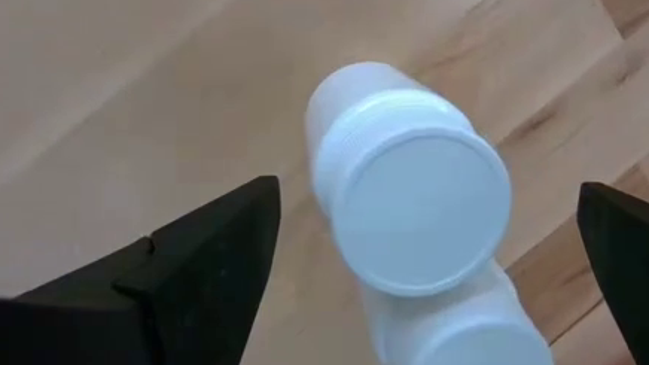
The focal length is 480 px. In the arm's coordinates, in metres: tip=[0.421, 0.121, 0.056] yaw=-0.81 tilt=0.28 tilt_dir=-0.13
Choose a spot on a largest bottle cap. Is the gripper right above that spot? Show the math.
Largest bottle cap: at (411, 178)
Spot straight below the gripper: (437, 205)
Gap right in the picture: about -0.010 m
Gap up in the picture: about 0.012 m
Picture right, in the arm's axes = (cos(yaw), sin(yaw)) = (cos(-0.81), sin(-0.81)) = (0.689, -0.724)
Picture up, in the arm's axes = (-sin(yaw), cos(yaw)) = (0.724, 0.689)
Move = gap right * picture right + gap up * picture up = -0.010 * (0.689, -0.724) + 0.012 * (0.724, 0.689) = (0.002, 0.016) m
New position = tip + move = (0.421, 0.121) + (0.002, 0.016) = (0.423, 0.137) m
Distance to move = sqrt(0.002^2 + 0.016^2) = 0.016 m
Lined up (within 0.02 m)? 0.016 < 0.02, so yes
